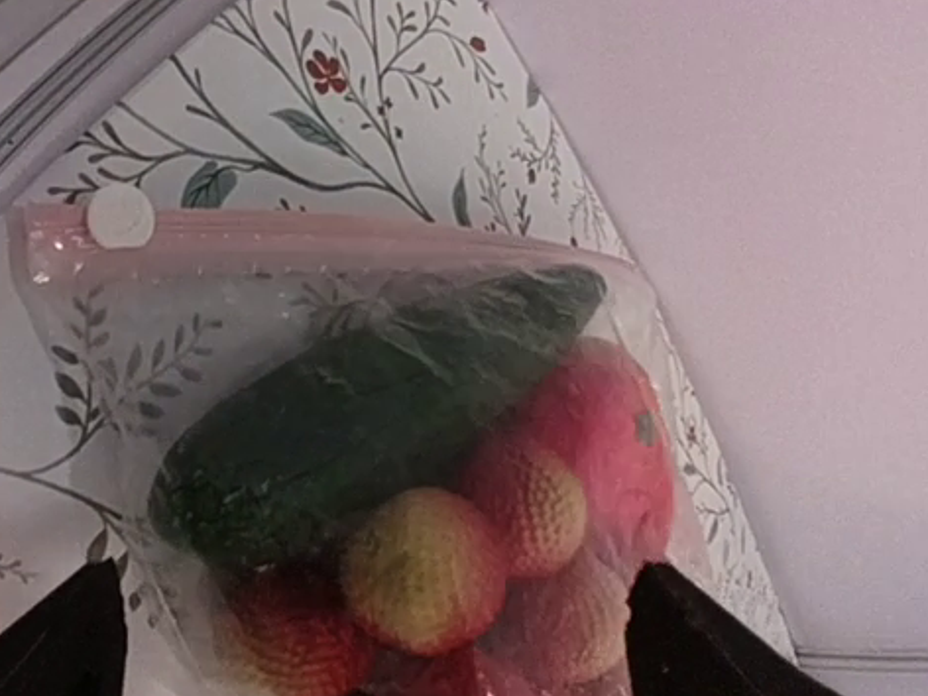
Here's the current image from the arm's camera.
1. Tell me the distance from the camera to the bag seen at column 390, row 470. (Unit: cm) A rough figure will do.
13
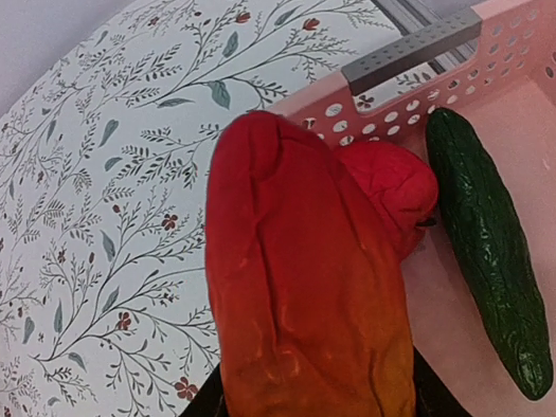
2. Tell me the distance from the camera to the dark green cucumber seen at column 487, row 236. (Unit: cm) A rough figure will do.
16
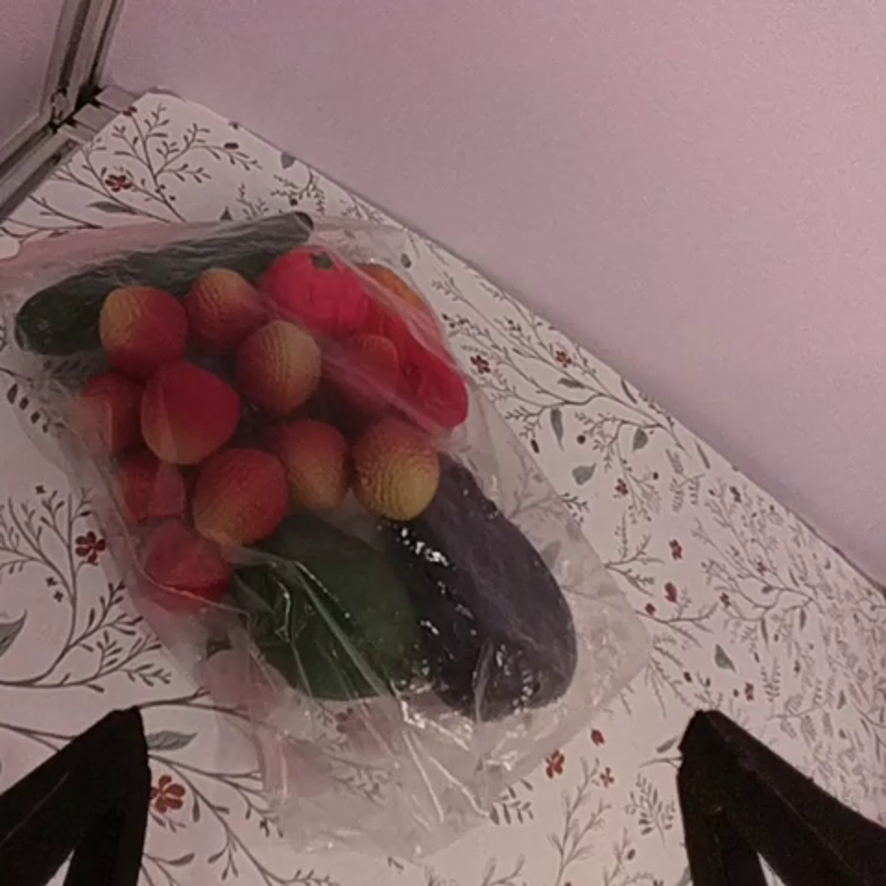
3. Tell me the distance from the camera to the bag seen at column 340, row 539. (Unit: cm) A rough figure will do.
24
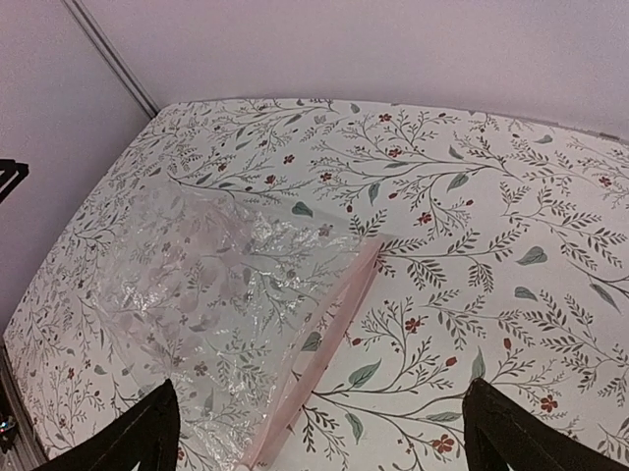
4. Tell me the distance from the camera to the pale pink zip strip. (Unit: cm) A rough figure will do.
32
